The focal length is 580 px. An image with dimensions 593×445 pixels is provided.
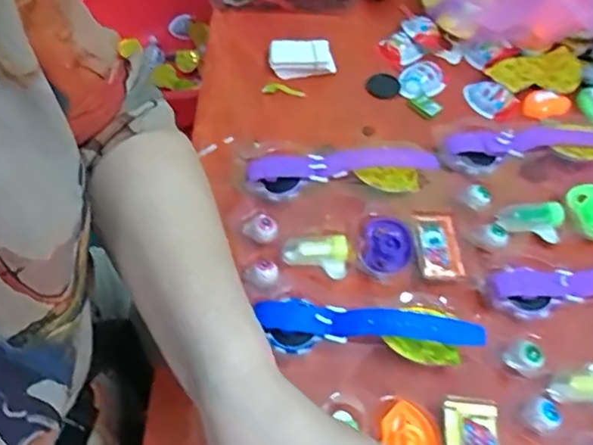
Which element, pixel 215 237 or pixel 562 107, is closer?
pixel 215 237

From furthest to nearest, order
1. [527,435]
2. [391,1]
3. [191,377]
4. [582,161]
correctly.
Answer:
1. [391,1]
2. [582,161]
3. [527,435]
4. [191,377]

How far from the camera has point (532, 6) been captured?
466 millimetres

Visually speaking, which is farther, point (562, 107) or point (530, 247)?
point (562, 107)

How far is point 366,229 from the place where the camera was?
0.426 meters

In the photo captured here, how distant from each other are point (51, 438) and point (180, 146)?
0.177 m

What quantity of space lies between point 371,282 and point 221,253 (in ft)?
0.476

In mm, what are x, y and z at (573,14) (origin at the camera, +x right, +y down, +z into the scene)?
(212, -160, 448)

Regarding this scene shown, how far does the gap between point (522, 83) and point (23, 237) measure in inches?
17.58

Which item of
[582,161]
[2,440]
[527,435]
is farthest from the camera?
[582,161]

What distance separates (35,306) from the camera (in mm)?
264

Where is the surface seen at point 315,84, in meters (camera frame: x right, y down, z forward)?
(0.018, -0.130, 0.542)

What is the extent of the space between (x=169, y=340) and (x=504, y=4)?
15.73 inches

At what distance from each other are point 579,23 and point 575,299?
8.51 inches

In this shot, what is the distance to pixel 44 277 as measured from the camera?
0.260 meters

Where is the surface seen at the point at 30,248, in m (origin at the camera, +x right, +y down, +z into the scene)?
(-0.117, 0.011, 0.250)

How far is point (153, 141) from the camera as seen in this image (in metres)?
0.334

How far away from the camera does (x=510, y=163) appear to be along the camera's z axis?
0.467 metres

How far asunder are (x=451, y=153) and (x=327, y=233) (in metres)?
0.127

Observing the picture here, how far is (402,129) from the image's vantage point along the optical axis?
0.496 m

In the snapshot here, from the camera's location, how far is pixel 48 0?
10.43 inches

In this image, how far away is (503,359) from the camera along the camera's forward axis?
36.9 centimetres

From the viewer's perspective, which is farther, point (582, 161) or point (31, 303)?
point (582, 161)
